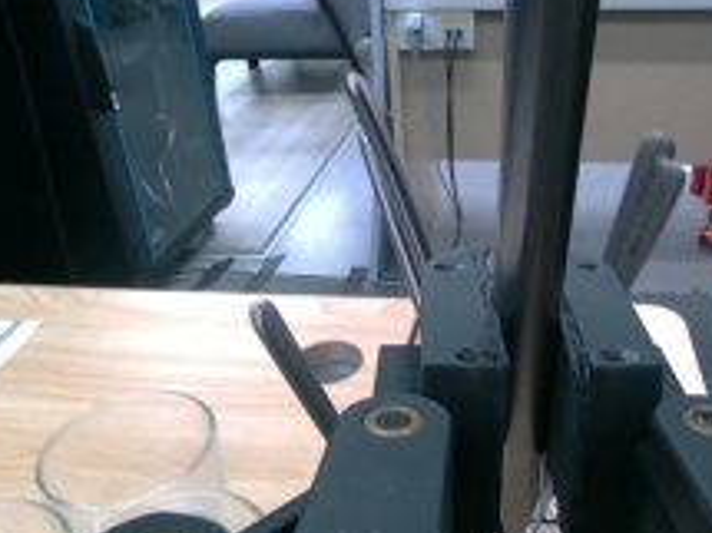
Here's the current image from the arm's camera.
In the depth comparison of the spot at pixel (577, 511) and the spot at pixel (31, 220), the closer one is the spot at pixel (577, 511).
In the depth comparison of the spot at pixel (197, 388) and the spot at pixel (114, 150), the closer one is the spot at pixel (197, 388).
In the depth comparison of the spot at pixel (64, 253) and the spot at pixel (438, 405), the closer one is the spot at pixel (438, 405).
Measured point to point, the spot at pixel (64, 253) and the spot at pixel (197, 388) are 4 feet apart.
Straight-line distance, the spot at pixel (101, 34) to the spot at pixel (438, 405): 6 feet.
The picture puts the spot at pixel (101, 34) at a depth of 5 feet.
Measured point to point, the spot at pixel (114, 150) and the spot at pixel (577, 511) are 6 feet apart.
